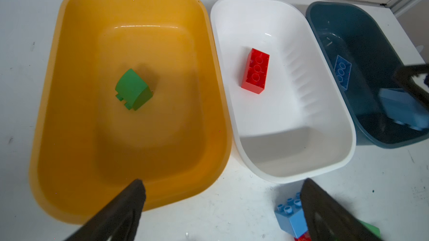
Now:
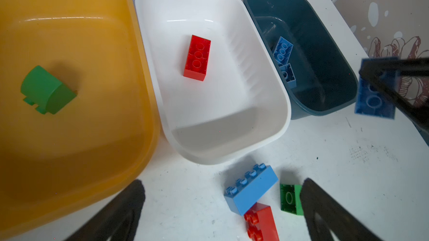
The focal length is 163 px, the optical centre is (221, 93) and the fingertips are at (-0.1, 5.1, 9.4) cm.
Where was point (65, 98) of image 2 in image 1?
[146, 97]
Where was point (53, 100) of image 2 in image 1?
[139, 99]
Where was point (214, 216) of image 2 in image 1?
[264, 230]
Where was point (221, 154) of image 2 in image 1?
[279, 170]
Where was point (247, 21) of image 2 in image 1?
[309, 38]
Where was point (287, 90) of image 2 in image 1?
[351, 114]
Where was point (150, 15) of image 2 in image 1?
[217, 27]
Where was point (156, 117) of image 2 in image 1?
[228, 122]
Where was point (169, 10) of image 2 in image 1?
[232, 23]
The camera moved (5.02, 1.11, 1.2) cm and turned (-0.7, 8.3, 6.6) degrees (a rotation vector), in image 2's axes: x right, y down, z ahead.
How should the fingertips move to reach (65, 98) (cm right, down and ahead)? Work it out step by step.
Same point in image 1: (146, 97)
Lens distortion: small
Without the rotation = (146, 97) rotated by (0.7, -8.3, -6.6) degrees = (116, 106)
Disparity in x = 116 - 65 = 51 px
Pixels from centre = 116 - 221 = -105 px
Depth = (focal length × move right - pixels from centre × move ahead) / disparity = (163 × 5.02 - (-105) × 1.2) / 51 = (818.26 - (-126)) / 51 = 944.26 / 51 = 18.5 cm
Right of the camera = (x - centre x) × depth / focal length = (65 - 221) × 18.5 / 163 = -17.7 cm
Down from the camera = (y - centre y) × depth / focal length = (98 - 93) × 18.5 / 163 = 0.6 cm
Offset = (right, down, depth) - fingertips = (-17.7, 0.6, 18.5) - (-0.1, 5.1, 9.4) = (-17.6, -4.5, 9.1) cm
Between the fingers? no
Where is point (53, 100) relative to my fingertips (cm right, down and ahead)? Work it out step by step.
Same point in image 1: (139, 99)
Lens distortion: small
Without the rotation = (139, 99) rotated by (0.7, -8.3, -6.6) degrees = (108, 109)
Disparity in x = 108 - 53 = 55 px
Pixels from centre = 108 - 221 = -113 px
Depth = (focal length × move right - pixels from centre × move ahead) / disparity = (163 × 5.02 - (-113) × 1.2) / 55 = (818.26 - (-135.6)) / 55 = 953.86 / 55 = 17.3 cm
Right of the camera = (x - centre x) × depth / focal length = (53 - 221) × 17.3 / 163 = -17.8 cm
Down from the camera = (y - centre y) × depth / focal length = (100 - 93) × 17.3 / 163 = 0.7 cm
Offset = (right, down, depth) - fingertips = (-17.8, 0.7, 17.3) - (-0.1, 5.1, 9.4) = (-17.7, -4.4, 7.9) cm
Between the fingers? no
